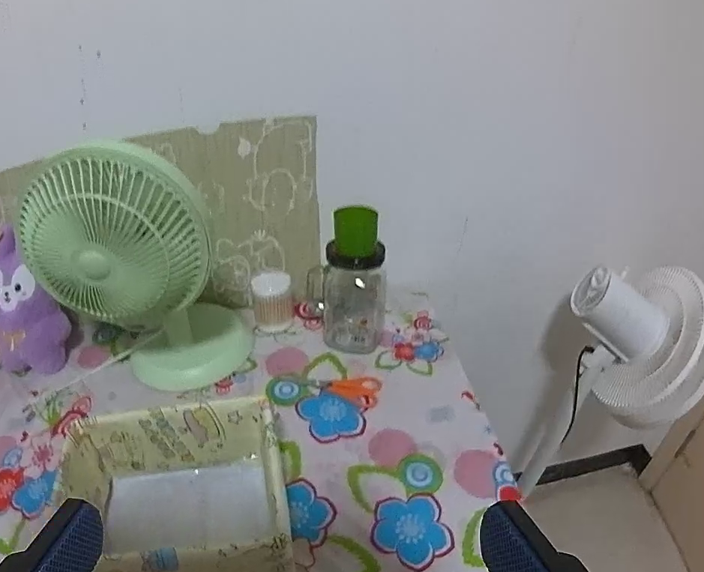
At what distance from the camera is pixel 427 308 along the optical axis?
70.6 cm

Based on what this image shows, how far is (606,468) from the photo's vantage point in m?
1.267

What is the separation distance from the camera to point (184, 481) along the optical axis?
1.362ft

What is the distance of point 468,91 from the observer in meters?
0.602

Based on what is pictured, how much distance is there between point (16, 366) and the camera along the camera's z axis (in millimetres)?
549

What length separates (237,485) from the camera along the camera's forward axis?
417mm

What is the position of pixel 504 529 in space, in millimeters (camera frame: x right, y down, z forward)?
(37, 53, 91)

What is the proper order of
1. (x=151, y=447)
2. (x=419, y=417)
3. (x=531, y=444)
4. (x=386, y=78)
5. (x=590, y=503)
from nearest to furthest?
(x=151, y=447), (x=419, y=417), (x=386, y=78), (x=531, y=444), (x=590, y=503)

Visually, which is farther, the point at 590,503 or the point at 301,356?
the point at 590,503

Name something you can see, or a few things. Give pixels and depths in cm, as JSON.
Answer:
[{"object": "green desk fan", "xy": [122, 250], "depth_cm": 38.8}, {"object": "small cup", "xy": [272, 303], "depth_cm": 62.1}, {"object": "white floor fan", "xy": [639, 340], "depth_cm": 64.0}, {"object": "green lid", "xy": [355, 232], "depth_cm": 52.7}]

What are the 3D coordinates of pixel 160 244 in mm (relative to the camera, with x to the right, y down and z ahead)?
(-171, -43, 394)

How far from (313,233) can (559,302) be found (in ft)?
1.619

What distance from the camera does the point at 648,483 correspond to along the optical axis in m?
1.162

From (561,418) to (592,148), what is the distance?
0.486 meters

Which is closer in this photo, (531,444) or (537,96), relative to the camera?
(537,96)

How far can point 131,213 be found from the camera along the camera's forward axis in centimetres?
37.0

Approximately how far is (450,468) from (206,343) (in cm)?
35.0

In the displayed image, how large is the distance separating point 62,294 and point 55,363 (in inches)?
8.42
